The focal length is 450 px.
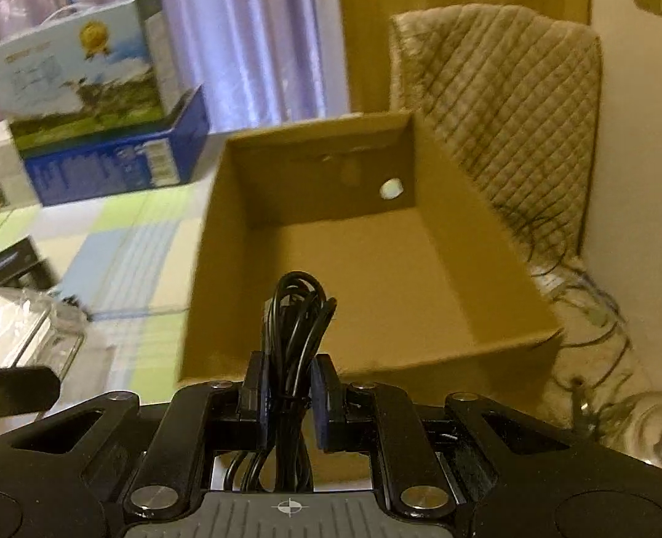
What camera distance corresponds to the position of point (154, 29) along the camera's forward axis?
0.563 meters

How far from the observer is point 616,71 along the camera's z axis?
0.690 m

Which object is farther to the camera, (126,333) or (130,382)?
(126,333)

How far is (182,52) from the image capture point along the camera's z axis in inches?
57.58

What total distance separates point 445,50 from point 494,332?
1.824 feet

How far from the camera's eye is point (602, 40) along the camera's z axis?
70.3 cm

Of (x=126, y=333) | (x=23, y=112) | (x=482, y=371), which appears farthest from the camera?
(x=23, y=112)

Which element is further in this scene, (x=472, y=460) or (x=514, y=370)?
(x=514, y=370)

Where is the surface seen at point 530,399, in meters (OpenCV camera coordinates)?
(0.128, 0.083, 0.267)

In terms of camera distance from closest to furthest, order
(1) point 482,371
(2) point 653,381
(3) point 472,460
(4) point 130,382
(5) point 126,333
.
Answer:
(3) point 472,460 < (1) point 482,371 < (4) point 130,382 < (5) point 126,333 < (2) point 653,381

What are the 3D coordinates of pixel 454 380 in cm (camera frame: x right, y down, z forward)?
(6.9, 6.1, 24.2)

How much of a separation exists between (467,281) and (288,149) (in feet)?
0.792

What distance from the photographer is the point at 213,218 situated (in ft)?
1.250

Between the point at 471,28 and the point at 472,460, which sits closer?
the point at 472,460

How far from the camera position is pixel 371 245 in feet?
1.709

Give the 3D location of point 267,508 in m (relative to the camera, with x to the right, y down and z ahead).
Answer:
(-0.008, 0.033, 0.056)

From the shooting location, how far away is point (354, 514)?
5.6 cm

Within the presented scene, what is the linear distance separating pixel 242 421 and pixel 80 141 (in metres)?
0.676

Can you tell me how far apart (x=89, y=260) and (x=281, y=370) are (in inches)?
20.41

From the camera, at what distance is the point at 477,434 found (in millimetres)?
76

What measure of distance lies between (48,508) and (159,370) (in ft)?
1.267

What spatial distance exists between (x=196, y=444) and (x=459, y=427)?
4.8cm

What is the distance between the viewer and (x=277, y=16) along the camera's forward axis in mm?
1386
